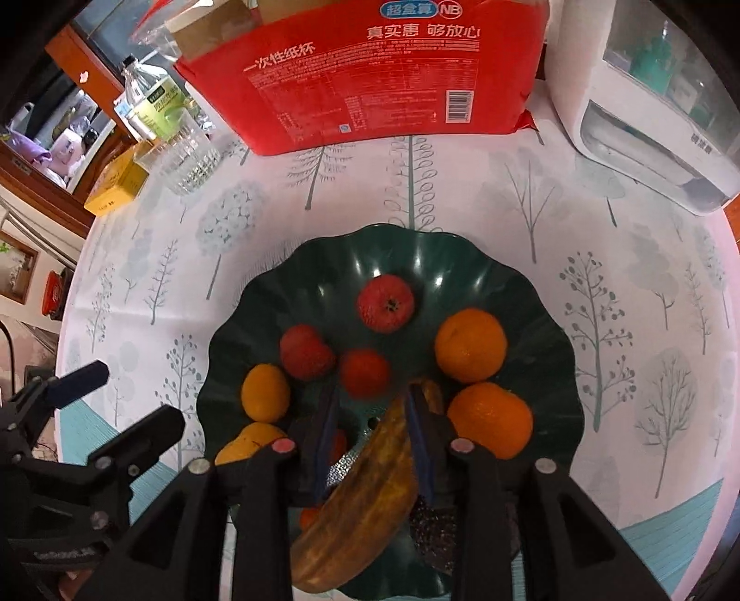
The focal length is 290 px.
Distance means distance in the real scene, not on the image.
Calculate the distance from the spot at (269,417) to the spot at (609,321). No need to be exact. The distance from the spot at (269,417) to the spot at (609,321) is 24 cm.
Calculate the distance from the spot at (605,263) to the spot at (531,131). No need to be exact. The distance from the spot at (605,263) to the spot at (531,131) is 15 cm.
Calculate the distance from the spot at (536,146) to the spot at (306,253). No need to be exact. The distance from the spot at (536,146) to the spot at (306,253) is 23 cm.
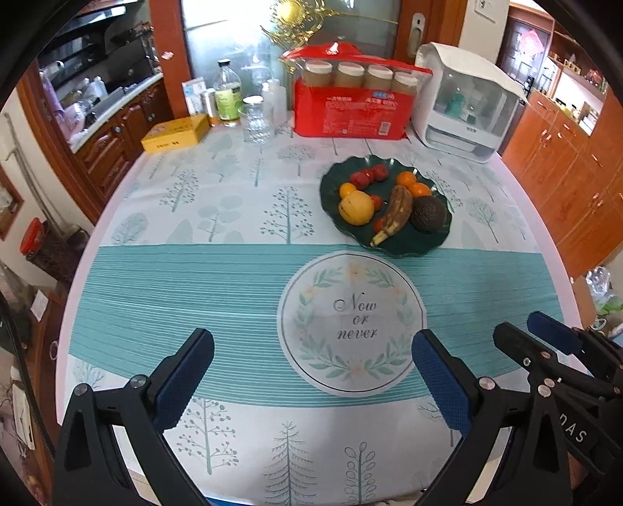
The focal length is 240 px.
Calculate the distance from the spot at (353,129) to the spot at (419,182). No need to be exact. The distance from the spot at (353,129) to the spot at (419,182) is 21 cm.
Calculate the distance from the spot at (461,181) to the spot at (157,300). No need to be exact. The distance from the spot at (461,181) to the spot at (157,300) is 66 cm.
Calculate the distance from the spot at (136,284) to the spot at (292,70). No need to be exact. The distance from the spot at (136,284) to the spot at (292,70) is 67 cm.
